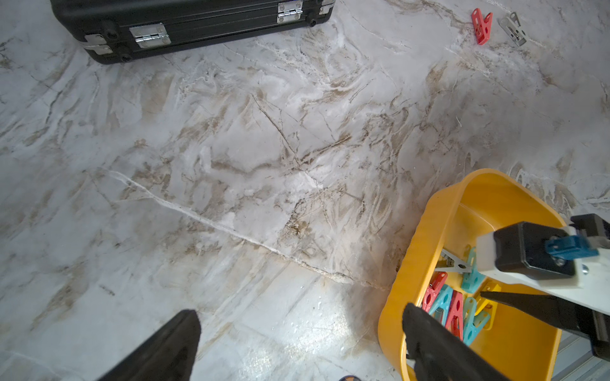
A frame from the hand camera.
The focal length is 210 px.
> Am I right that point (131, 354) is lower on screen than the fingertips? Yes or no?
yes
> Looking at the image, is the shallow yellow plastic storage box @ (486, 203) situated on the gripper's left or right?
right
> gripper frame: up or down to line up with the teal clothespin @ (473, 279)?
down
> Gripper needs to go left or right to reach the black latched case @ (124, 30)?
left
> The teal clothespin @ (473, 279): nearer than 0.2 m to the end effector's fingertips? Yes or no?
no
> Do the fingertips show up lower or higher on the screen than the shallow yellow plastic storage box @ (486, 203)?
lower
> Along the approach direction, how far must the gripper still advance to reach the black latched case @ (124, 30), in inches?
approximately 7.7 in
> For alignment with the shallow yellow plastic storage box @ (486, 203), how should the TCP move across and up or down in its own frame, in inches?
right: 9.7 in, down: 1.9 in
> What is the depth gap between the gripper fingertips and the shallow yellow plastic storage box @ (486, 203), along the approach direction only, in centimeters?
approximately 18.9 cm
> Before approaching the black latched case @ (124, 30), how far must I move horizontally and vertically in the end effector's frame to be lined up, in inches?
left: 6.9 in, up: 5.1 in
